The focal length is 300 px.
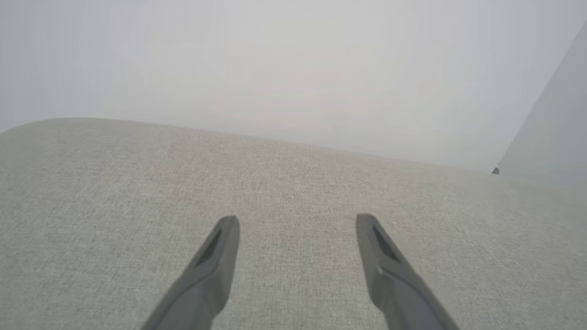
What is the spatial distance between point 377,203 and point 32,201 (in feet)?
0.961

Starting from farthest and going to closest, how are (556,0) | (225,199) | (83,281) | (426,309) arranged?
1. (556,0)
2. (225,199)
3. (83,281)
4. (426,309)

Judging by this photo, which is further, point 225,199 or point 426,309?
point 225,199

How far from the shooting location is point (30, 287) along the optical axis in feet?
0.577

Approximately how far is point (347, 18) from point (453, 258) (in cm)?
45.4

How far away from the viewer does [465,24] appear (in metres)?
0.536

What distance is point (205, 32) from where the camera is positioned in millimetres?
543

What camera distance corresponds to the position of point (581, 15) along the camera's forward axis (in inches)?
20.25

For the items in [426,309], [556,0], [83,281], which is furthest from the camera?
[556,0]

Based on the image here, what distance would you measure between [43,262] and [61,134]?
21.1 cm

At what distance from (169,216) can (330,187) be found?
14.9 cm

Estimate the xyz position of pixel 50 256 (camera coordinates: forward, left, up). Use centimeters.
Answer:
(19.5, 16.2, -6.1)

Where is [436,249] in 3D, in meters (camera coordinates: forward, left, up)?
(0.236, -0.117, -0.069)

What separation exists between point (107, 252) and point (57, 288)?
34mm

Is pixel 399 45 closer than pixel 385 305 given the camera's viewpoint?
No

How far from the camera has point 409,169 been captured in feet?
1.113

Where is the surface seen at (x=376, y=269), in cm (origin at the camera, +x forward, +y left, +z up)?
(7.8, -2.2, -2.8)

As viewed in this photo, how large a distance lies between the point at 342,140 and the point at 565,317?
498 mm

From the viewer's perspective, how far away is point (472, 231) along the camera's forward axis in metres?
0.258

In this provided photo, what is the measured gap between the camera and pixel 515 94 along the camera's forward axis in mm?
608

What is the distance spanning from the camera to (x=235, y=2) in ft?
1.703

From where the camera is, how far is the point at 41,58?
21.49 inches

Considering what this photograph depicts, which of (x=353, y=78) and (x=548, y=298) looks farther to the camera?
(x=353, y=78)
